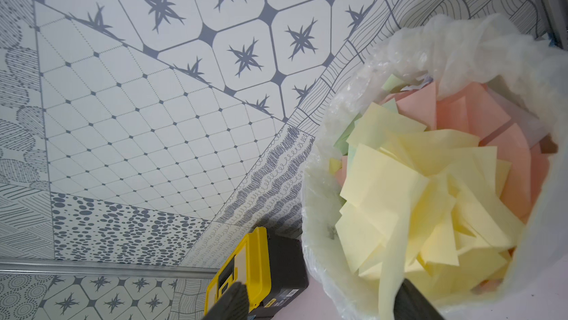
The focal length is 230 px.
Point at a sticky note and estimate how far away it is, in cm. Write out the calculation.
Pixel: (513, 151)
Edges: (505, 130), (524, 215)
Span in pixels = √((524 − 505)² + (215 − 130)²) = 87 px
Real span ≈ 5.3 cm
Distance from the camera = focal length × real span ÷ span in pixels = 230 × 5.3 ÷ 87 = 14.0 cm
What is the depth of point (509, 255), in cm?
12.6
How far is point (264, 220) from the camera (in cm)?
71.7
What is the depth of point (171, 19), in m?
0.294
